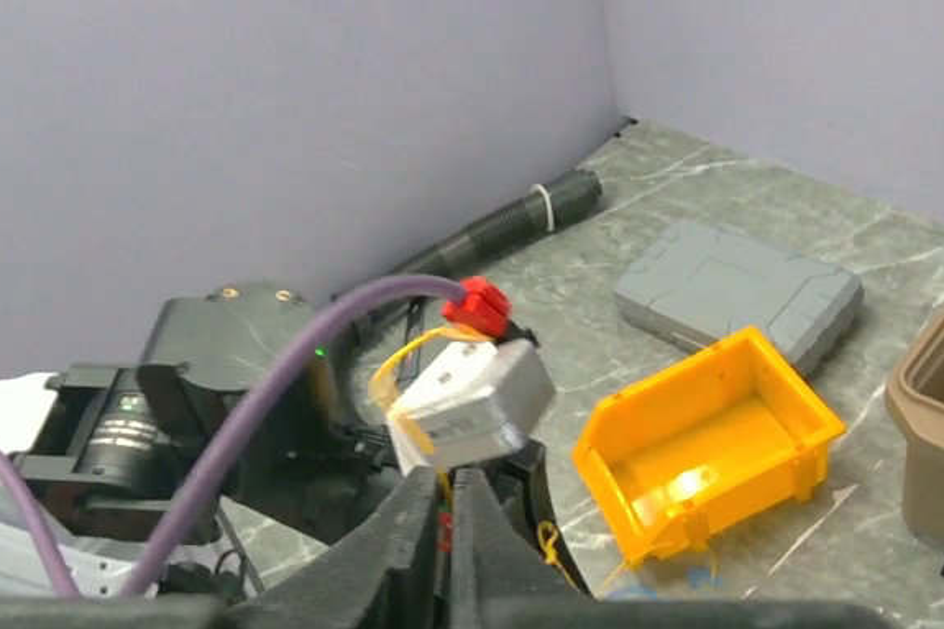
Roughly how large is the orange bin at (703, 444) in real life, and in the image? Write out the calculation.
True span ≈ 18.4 cm
Opposite edges: (597, 503), (814, 395)
Apparent span = √((814 − 597)² + (503 − 395)²) = 242 px
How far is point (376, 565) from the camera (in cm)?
8.9
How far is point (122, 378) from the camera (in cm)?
33.5
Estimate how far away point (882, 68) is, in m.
0.613
